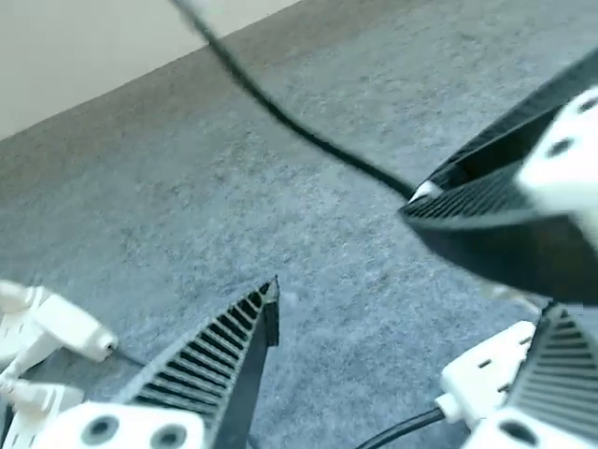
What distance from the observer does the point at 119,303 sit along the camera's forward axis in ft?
0.944

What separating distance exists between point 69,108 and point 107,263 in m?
0.236

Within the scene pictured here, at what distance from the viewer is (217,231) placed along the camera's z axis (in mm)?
298

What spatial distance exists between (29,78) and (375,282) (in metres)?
0.407

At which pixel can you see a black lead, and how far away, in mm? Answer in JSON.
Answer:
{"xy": [404, 429], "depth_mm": 197}

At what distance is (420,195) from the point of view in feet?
0.399

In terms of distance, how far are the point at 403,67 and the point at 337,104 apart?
0.060 metres

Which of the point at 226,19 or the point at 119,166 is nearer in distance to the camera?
the point at 119,166

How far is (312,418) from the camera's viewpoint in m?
0.213

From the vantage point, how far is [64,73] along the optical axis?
43.2cm

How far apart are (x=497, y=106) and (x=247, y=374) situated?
0.266 m

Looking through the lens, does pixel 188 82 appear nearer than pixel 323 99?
No

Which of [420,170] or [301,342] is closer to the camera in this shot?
[301,342]

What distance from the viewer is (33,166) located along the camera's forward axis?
41.0 cm

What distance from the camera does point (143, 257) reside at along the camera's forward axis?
0.998 feet

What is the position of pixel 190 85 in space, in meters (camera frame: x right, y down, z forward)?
(-0.105, -0.137, 0.411)

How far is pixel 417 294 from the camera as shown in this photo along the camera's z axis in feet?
0.763

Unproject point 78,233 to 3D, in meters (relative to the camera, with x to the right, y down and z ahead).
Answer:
(-0.176, 0.005, 0.339)
